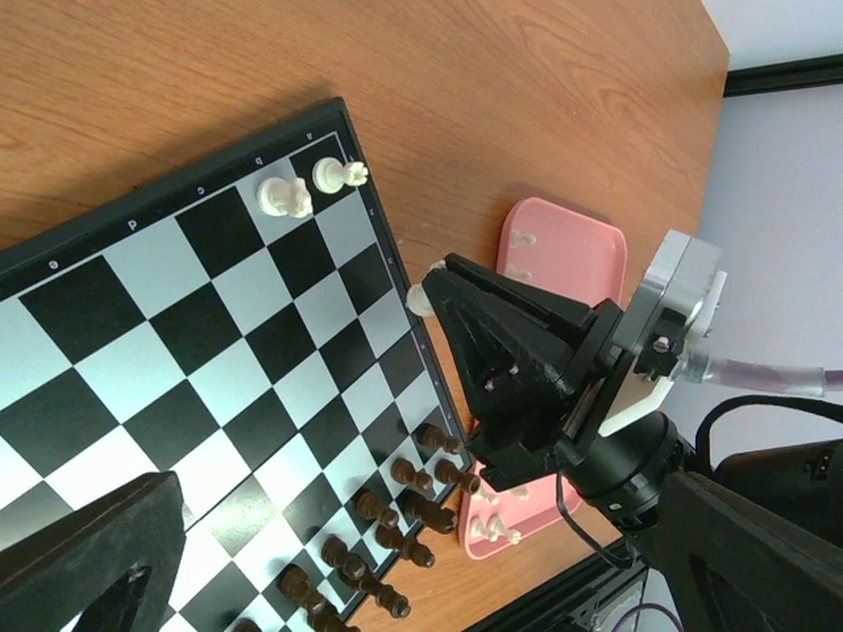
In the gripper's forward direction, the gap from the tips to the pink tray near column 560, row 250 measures 15.1 in.
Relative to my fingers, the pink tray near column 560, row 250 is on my right.
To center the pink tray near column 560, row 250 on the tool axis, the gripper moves 5.1 in right and 2.8 in down.
